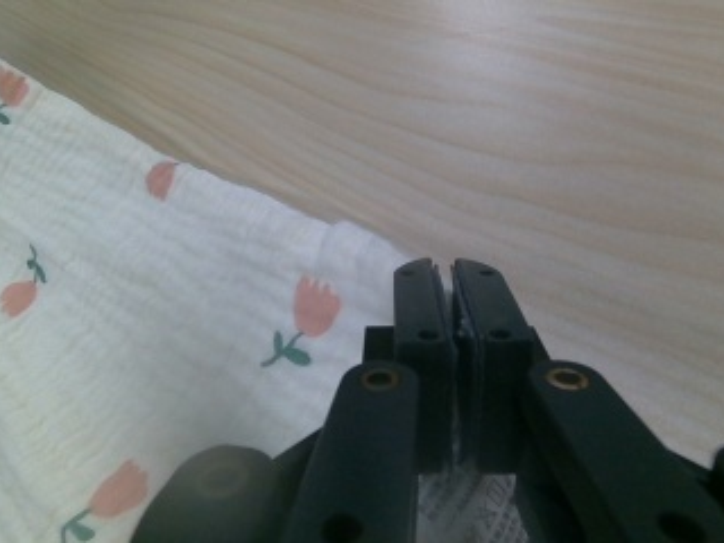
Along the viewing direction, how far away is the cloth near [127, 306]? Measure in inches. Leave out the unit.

6.7

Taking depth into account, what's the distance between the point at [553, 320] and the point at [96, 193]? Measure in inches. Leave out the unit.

7.1

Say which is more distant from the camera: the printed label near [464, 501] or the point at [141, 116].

point at [141, 116]

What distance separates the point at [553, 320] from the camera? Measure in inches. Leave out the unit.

4.9

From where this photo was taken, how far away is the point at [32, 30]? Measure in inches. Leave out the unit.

12.8

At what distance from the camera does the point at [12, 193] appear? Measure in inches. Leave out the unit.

8.7

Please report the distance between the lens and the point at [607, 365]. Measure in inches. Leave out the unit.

4.5

